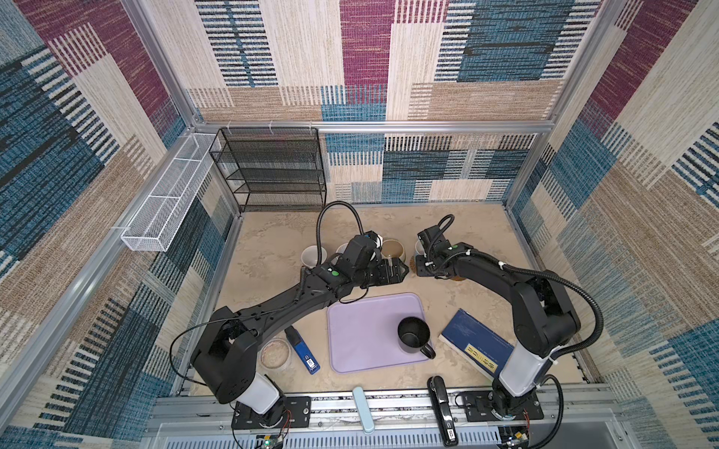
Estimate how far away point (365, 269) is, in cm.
69.2
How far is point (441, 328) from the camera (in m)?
0.886
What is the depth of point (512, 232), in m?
1.135
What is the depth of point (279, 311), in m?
0.493
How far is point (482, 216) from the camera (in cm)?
119.1
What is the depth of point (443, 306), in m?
0.935
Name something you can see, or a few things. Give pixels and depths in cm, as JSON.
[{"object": "blue black stapler", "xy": [310, 357], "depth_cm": 79.9}, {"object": "black stapler on rail", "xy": [435, 384], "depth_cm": 74.3}, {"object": "blue hardcover book", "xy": [468, 338], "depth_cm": 85.9}]
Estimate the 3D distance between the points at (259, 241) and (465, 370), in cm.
84.8
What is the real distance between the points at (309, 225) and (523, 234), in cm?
88.5
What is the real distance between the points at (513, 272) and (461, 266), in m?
0.123
